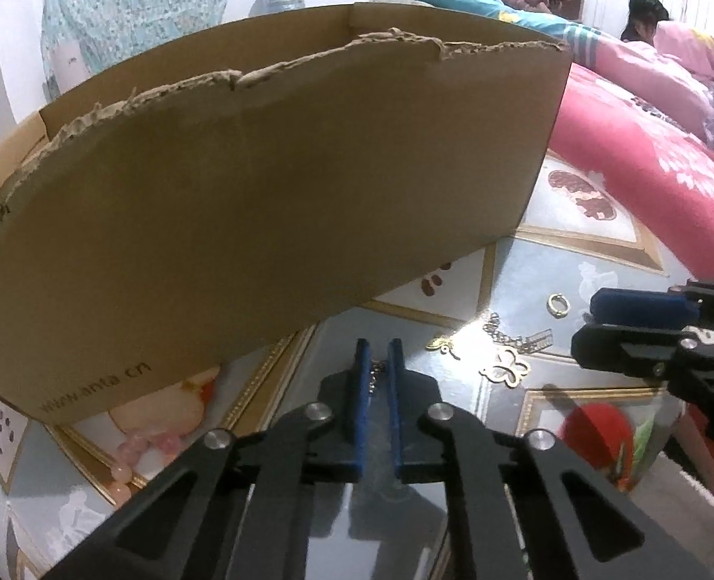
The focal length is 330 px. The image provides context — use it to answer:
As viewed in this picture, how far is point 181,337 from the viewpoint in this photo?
10.6 centimetres

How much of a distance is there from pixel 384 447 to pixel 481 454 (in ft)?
0.172

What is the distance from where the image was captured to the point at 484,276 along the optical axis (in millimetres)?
155

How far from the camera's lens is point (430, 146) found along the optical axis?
9.6 cm

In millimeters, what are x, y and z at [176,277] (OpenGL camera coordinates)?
(-54, 3, -86)

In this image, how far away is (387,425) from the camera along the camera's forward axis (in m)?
0.114

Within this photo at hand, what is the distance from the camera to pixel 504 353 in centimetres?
12.8

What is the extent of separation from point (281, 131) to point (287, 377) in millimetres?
93

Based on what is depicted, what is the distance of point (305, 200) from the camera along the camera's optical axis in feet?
0.294

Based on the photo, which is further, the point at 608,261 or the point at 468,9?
the point at 468,9

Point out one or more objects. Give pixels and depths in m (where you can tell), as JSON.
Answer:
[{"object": "small dragonfly charm", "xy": [444, 345], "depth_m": 0.133}, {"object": "comb-shaped charm", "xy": [528, 343], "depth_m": 0.130}, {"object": "gold ring", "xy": [557, 304]}, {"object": "thin silver chain", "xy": [374, 367]}, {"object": "torn-edged open cardboard box", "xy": [250, 188], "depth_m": 0.078}, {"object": "gold butterfly charm", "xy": [507, 368], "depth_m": 0.124}]

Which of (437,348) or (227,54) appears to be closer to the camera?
(437,348)

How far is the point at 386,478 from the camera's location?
0.101 metres

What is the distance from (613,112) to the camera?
24.5 centimetres

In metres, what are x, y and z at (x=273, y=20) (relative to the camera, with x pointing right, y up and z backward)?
(-0.074, 0.219, -0.193)

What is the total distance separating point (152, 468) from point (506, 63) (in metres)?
0.201

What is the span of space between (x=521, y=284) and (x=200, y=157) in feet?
0.491

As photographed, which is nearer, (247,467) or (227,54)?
(247,467)
